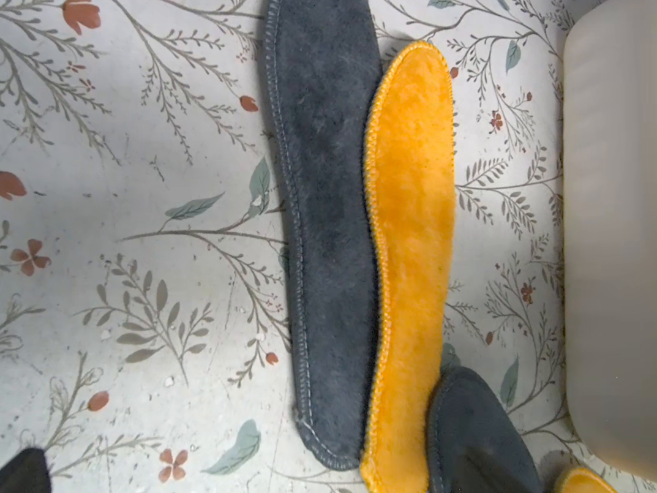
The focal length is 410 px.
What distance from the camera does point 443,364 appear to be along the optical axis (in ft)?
0.85

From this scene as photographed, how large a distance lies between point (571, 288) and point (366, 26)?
220 mm

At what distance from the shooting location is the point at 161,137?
0.552 feet

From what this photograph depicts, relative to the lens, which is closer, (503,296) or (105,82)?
(105,82)

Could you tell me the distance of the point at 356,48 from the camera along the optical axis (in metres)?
0.24

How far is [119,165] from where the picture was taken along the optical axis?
0.512ft

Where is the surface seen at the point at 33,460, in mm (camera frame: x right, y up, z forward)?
(-64, -44, 80)

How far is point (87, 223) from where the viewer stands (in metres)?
0.15

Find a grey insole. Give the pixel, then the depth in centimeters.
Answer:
(329, 199), 20.8 centimeters

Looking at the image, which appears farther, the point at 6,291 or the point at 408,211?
the point at 408,211

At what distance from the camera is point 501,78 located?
0.33m

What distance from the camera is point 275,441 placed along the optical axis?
0.613ft

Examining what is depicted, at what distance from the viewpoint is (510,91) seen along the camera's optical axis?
33.6 cm

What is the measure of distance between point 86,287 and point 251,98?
11.5cm

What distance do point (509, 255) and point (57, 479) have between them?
11.26 inches

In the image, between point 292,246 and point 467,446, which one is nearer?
point 292,246

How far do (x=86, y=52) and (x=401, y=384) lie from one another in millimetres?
202

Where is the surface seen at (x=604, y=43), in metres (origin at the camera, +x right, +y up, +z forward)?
(0.196, 0.140, 0.344)
